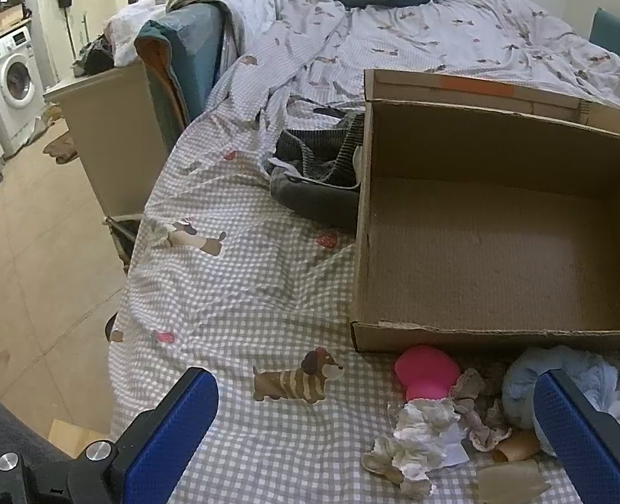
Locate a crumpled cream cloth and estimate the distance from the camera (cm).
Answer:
(417,441), 18.5 cm

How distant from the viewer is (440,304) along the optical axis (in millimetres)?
308

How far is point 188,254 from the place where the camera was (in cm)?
38.8

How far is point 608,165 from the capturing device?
28.1cm

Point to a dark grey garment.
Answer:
(319,173)

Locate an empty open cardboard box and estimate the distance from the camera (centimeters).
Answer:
(509, 241), 32.6 centimeters

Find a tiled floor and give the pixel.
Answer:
(30,235)

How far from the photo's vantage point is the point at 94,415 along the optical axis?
2.529ft

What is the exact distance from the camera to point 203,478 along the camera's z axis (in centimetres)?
21.3

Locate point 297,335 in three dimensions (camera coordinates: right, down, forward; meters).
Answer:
(-0.011, 0.067, 0.304)

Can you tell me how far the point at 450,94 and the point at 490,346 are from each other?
331 mm

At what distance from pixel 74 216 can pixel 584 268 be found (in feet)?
5.458

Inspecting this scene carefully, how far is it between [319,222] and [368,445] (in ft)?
0.772

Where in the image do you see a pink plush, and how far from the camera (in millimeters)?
[426, 373], 242 millimeters

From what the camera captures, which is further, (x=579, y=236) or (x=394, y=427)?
(x=579, y=236)

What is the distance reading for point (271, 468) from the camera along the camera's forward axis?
0.713 feet

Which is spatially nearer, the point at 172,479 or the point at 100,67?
the point at 172,479

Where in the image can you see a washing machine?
[15, 87]

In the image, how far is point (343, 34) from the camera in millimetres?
1014

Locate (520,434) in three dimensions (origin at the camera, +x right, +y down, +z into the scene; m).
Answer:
(0.137, 0.125, 0.205)

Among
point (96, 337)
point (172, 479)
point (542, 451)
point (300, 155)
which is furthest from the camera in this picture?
point (96, 337)

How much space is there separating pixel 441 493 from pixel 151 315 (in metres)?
0.299

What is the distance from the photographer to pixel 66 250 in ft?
4.000
